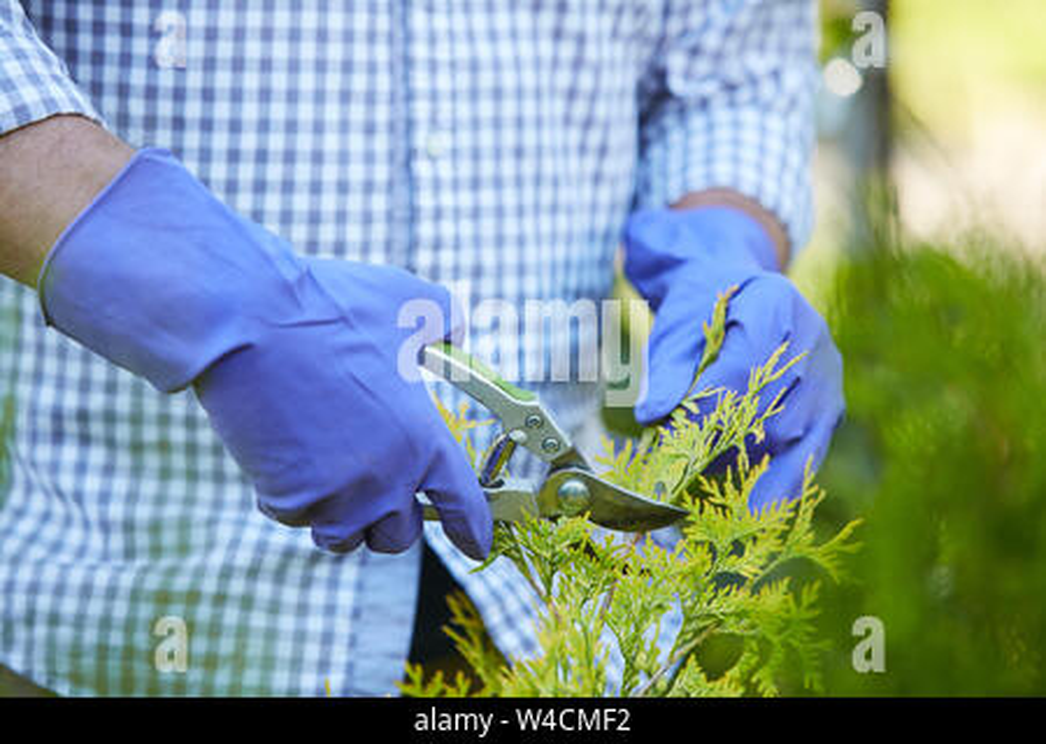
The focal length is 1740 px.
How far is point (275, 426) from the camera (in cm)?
82.7
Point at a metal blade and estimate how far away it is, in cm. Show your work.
Location: (603, 503)
Endpoints: (542, 487), (679, 519)
Span in pixels = √((679 - 542)² + (519 - 487)²) = 141 px
Physical span ≈ 7.0 cm
Depth = focal length × physical span / span in pixels = 1740 × 7.0 / 141 = 86.4 cm
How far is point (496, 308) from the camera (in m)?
1.059
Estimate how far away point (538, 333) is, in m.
1.080
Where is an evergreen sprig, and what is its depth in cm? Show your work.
Location: (668, 573)
Endpoints: (407, 694), (812, 480)
Span in pixels = √((812 - 407)² + (694 - 480)²) = 458 px
Physical span ≈ 21.9 cm
Depth = focal length × physical span / span in pixels = 1740 × 21.9 / 458 = 83.2 cm
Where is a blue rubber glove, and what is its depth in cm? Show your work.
Location: (273, 356)
Endpoints: (91, 208), (491, 533)
Span in pixels = √((491 - 91)² + (533 - 208)²) = 515 px
Physical span ≈ 24.5 cm
Depth = focal length × physical span / span in pixels = 1740 × 24.5 / 515 = 82.8 cm
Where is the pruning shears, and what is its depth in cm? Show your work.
Location: (545, 445)
Endpoints: (421, 354), (647, 531)
Span in pixels = √((647 - 421)² + (531 - 354)²) = 287 px
Physical span ≈ 14.2 cm
Depth = focal length × physical span / span in pixels = 1740 × 14.2 / 287 = 86.1 cm
